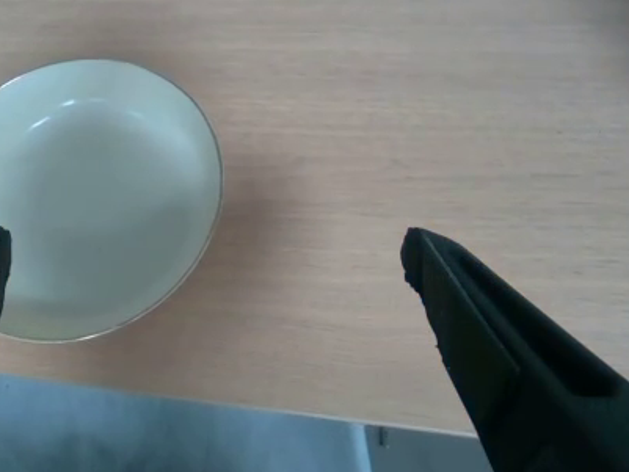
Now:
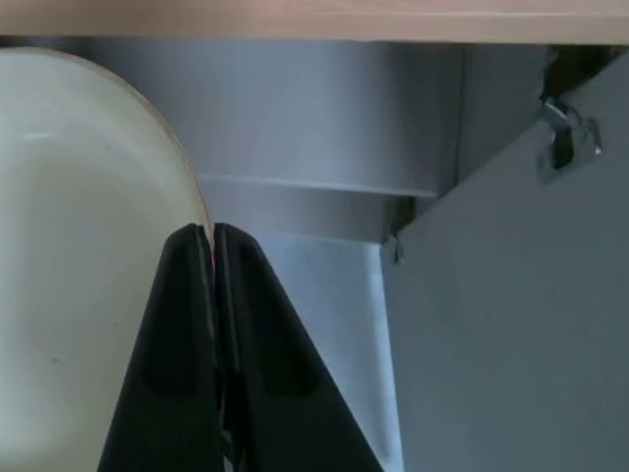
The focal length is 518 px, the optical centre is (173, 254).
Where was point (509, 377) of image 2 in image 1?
out of view
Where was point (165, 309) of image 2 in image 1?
on the gripper
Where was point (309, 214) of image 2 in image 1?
hidden
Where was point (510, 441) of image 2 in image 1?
out of view
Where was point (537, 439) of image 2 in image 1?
out of view
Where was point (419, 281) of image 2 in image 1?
out of view
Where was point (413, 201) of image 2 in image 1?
hidden
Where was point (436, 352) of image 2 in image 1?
out of view
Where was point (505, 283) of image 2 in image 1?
out of view
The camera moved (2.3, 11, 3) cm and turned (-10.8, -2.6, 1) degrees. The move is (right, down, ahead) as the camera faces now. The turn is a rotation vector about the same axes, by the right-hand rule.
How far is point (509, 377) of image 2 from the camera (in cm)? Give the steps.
In image 1: out of view, so can't triangulate
Estimated depth: about 34.7 cm
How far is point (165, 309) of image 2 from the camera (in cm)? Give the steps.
In image 1: it moves with the camera, so can't triangulate
Estimated depth: about 9.3 cm
